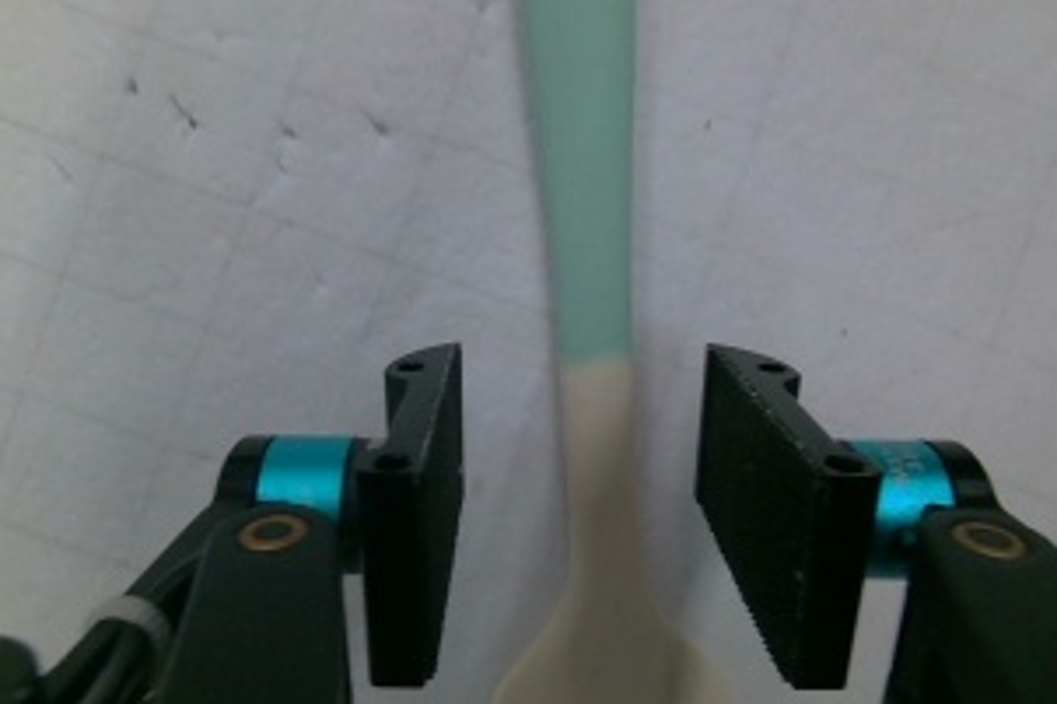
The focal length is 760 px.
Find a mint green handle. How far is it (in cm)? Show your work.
Location: (575, 68)
Endpoints: (540, 157), (628, 157)
Size in the image = 628 - 540 = 88 px
Real size ~ 1.4 cm
Distance from the camera = focal length * real size / size in the image = 760 * 1.4 / 88 = 12.1 cm
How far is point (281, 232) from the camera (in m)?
0.120
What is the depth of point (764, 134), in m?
0.122
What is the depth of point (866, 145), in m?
0.123
